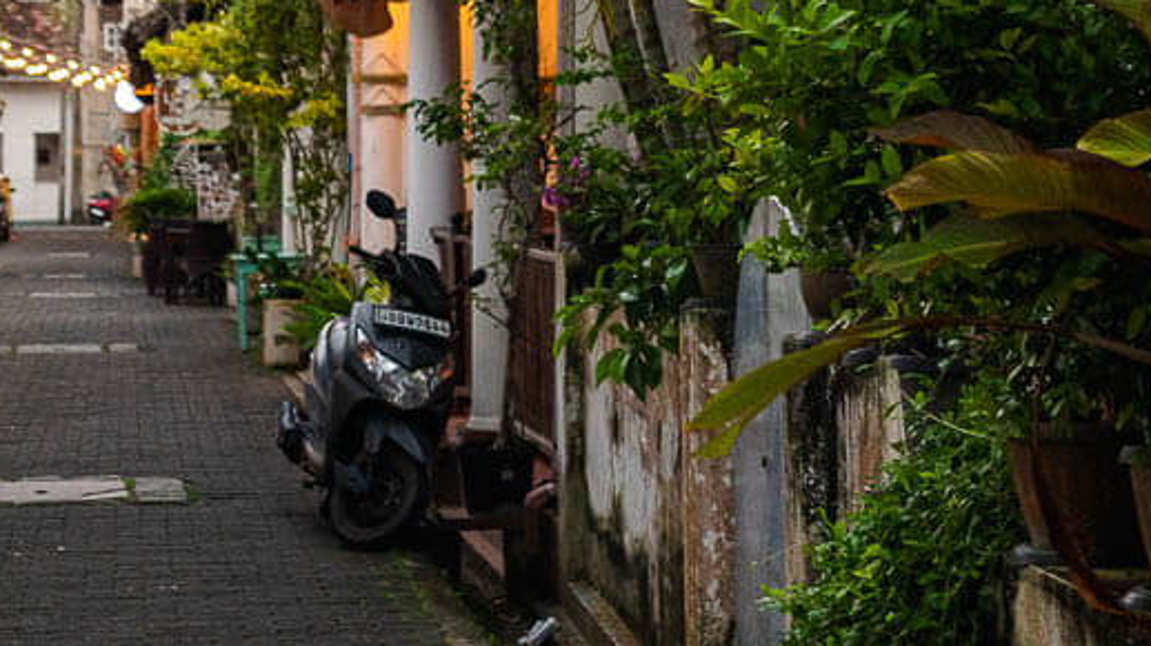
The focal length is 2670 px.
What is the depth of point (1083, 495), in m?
4.652
